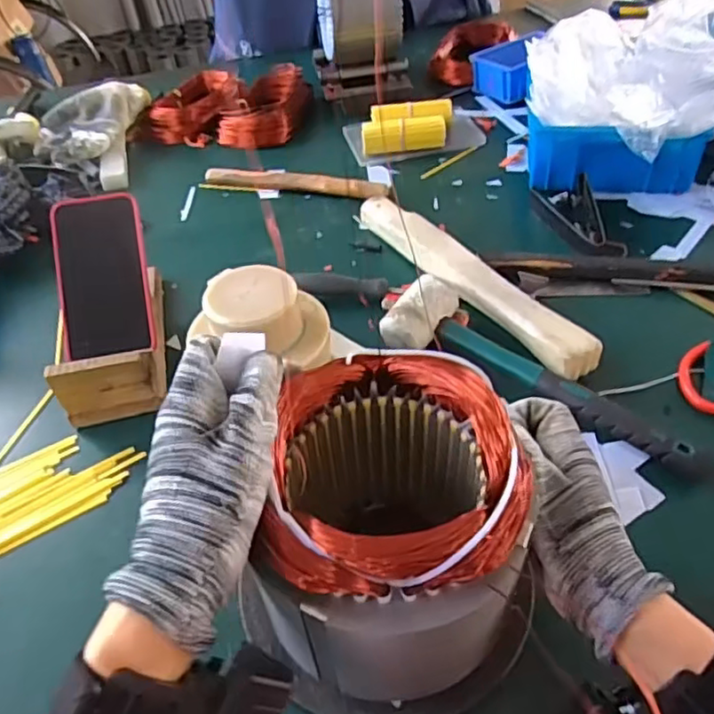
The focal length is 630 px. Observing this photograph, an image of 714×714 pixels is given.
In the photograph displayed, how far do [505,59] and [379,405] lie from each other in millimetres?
728

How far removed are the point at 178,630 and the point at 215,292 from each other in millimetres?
282

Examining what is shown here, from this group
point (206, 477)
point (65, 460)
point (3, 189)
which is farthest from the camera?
point (3, 189)

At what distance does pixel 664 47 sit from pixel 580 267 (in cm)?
28.3

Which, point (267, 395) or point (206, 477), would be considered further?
point (267, 395)

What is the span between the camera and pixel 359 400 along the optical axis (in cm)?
36.9

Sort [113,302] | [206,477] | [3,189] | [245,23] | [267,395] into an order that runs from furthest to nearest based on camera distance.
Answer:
1. [245,23]
2. [3,189]
3. [113,302]
4. [267,395]
5. [206,477]

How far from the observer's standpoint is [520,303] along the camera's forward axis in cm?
57.8

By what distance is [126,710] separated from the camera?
240mm

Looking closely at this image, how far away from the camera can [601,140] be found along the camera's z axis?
706 millimetres

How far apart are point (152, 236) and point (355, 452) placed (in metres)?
0.480

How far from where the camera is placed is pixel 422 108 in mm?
855

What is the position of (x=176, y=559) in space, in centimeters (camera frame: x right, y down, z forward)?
(-7.4, 8.3, 25.8)

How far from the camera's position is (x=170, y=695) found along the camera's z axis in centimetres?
25.4

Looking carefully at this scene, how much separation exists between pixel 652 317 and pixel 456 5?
0.841 metres

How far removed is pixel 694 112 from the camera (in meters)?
0.639

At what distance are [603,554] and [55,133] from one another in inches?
35.45

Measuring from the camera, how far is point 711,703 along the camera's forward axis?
0.946 ft

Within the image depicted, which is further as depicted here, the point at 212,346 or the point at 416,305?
the point at 416,305

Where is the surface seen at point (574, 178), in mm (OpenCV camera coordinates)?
(254, -209, 740)

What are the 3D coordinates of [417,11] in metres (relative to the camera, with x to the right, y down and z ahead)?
(0.111, -0.631, 1.158)

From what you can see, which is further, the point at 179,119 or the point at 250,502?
the point at 179,119

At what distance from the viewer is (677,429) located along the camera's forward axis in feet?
1.743
